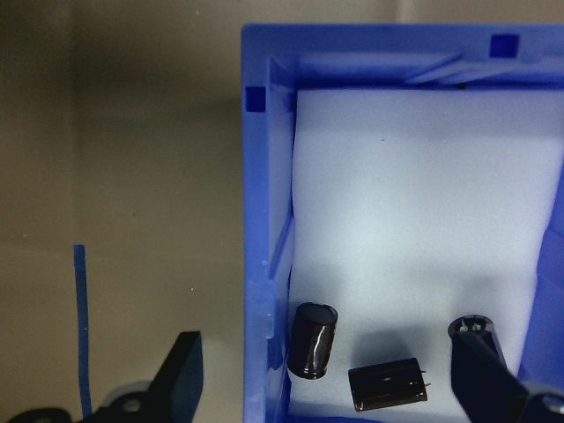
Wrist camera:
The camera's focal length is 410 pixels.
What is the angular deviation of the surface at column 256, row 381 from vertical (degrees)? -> about 87°
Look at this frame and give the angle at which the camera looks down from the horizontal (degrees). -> about 76°
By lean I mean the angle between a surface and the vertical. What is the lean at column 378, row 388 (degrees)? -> about 53°
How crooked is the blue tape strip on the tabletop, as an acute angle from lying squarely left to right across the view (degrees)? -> about 85°
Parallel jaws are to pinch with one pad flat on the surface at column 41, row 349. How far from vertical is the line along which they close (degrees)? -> about 0°
